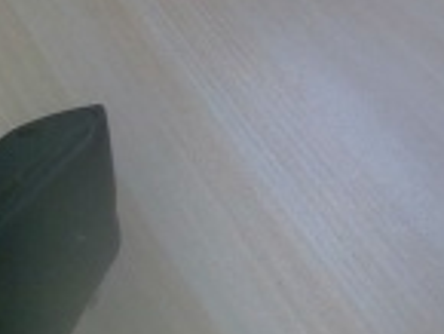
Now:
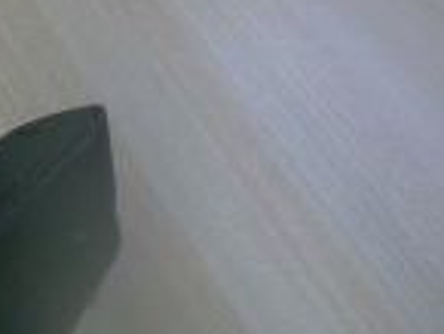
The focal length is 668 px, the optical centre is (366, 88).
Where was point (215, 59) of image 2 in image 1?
[215, 120]
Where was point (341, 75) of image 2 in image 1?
[331, 132]
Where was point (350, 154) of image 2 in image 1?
[339, 207]
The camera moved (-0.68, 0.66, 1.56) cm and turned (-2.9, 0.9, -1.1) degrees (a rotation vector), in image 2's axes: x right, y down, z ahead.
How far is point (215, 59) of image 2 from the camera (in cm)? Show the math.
In image 1: (215, 120)
Lens distortion: small
Corrected for the turn = (215, 120) rotated by (2.9, -0.9, 1.1) degrees = (204, 83)
Parallax in y = 83 - 59 = 24 px
Pixels from centre = 83 - 88 = -5 px
Depth = (focal length · move down - pixels from centre · move ahead) / parallax = (668 · 0.66 - (-5) · 1.56) / 24 = (440.88 - (-7.8)) / 24 = 448.68 / 24 = 18.7 cm
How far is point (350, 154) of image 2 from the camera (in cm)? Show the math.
In image 1: (339, 207)
Lens distortion: small
Corrected for the turn = (339, 207) rotated by (2.9, -0.9, 1.1) degrees = (327, 172)
Parallax in x = 327 - 350 = -23 px
Pixels from centre = 327 - 366 = -39 px
Depth = (focal length · move right - pixels from centre · move ahead) / parallax = (668 · (-0.68) - (-39) · 1.56) / (-23) = (-454.24 - (-60.84)) / (-23) = -393.4 / (-23) = 17.1 cm
